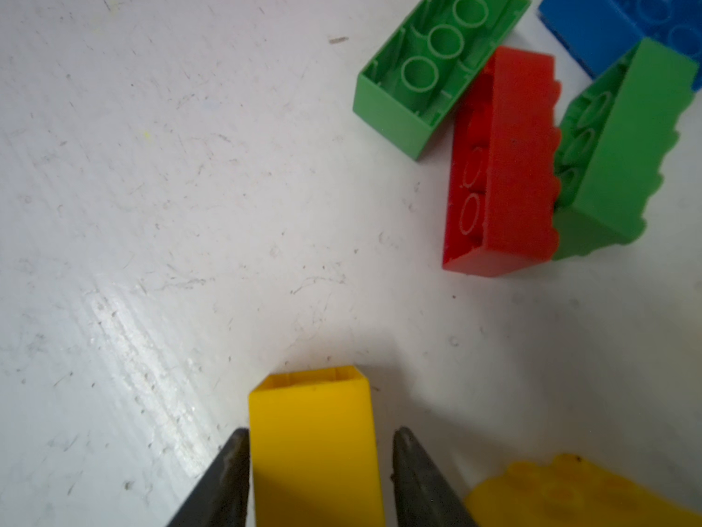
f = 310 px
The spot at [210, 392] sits 10.6 cm from the camera.
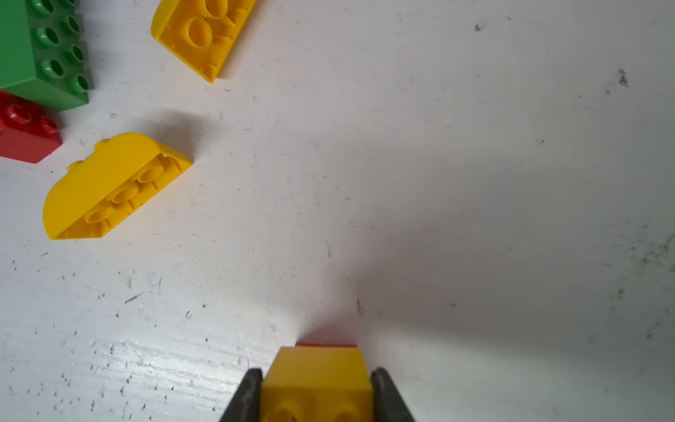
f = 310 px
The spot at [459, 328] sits 16.5 cm from the camera.
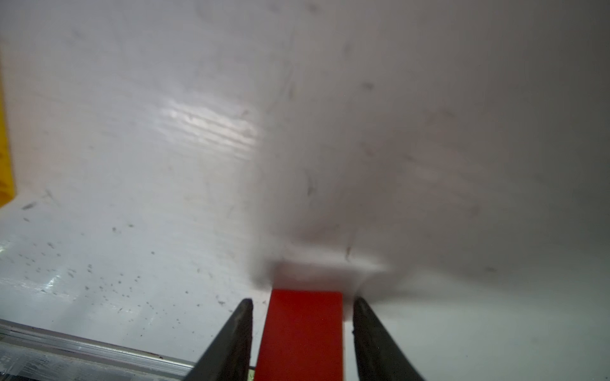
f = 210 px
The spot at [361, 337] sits 8.2 cm from the camera.
